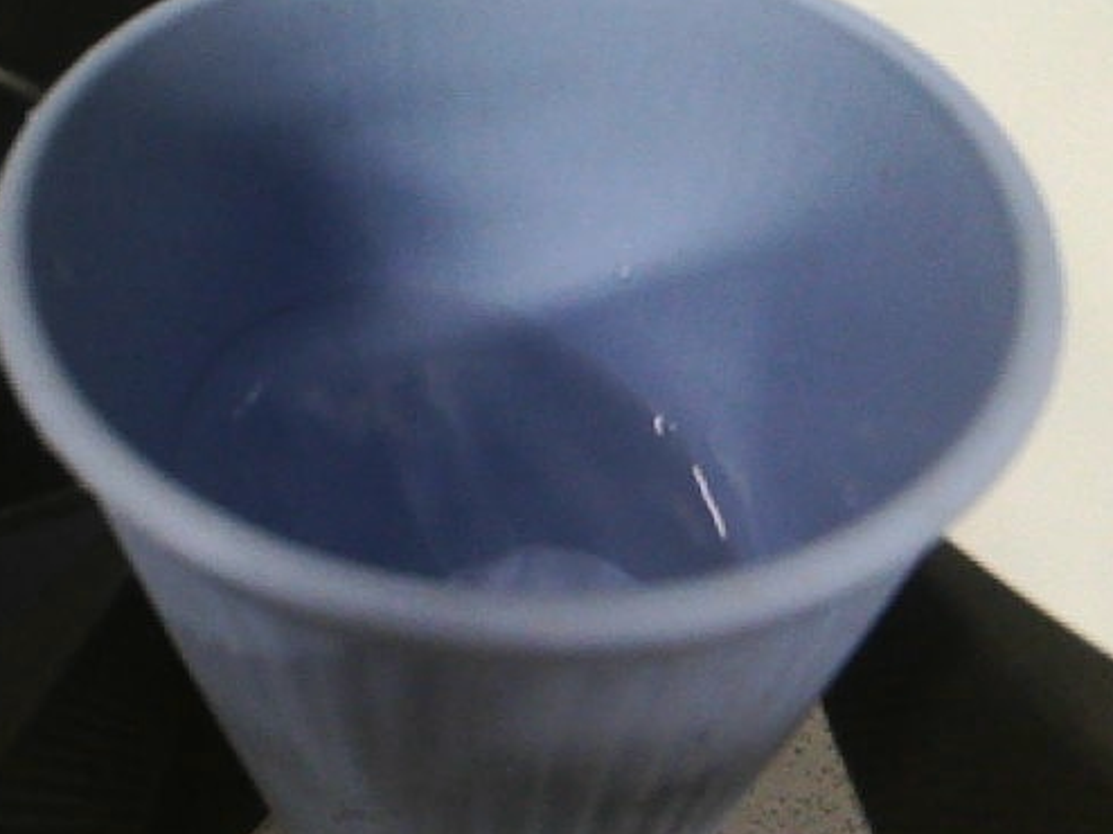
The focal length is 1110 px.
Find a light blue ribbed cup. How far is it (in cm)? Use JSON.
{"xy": [645, 145], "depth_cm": 12.7}
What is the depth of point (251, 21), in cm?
11.8
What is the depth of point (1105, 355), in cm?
35.5
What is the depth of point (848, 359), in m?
0.11
